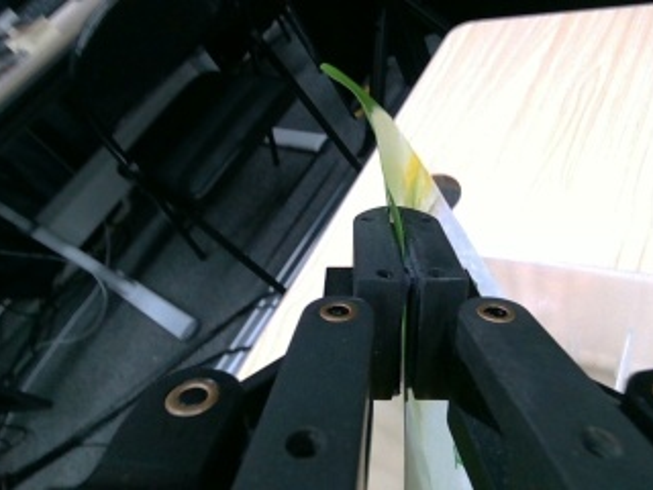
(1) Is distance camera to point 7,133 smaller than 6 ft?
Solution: Yes
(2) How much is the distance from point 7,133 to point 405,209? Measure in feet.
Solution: Approx. 3.1 ft
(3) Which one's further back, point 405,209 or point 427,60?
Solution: Point 427,60
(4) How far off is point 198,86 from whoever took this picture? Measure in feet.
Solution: Approx. 4.2 ft
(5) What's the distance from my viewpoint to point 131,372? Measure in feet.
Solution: Approx. 4.6 ft
